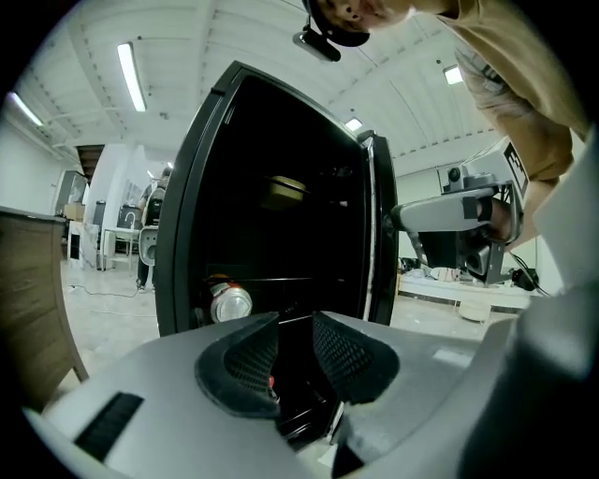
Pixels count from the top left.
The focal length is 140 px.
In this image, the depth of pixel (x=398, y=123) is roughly 171cm.
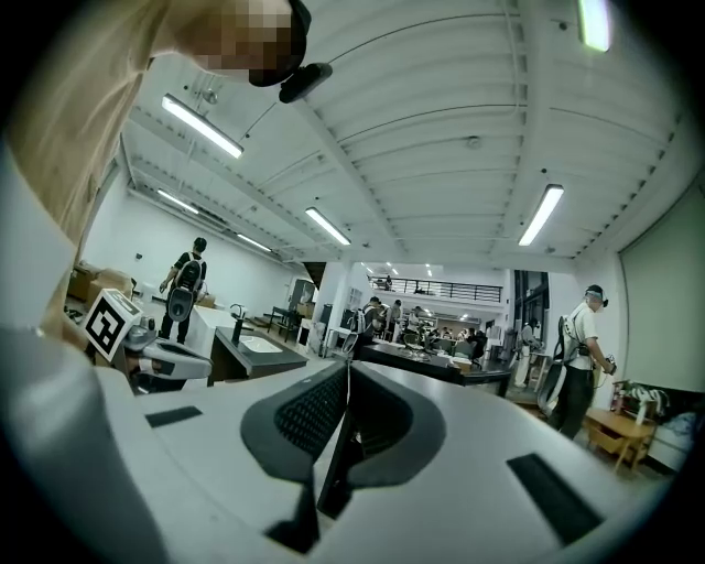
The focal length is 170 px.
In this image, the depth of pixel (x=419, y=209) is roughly 245cm.
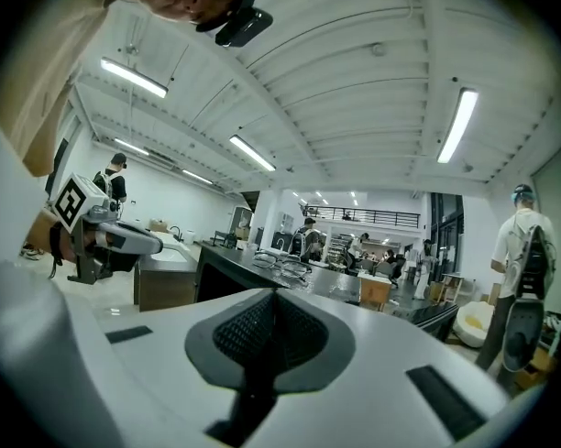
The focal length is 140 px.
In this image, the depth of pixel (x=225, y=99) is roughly 171cm.
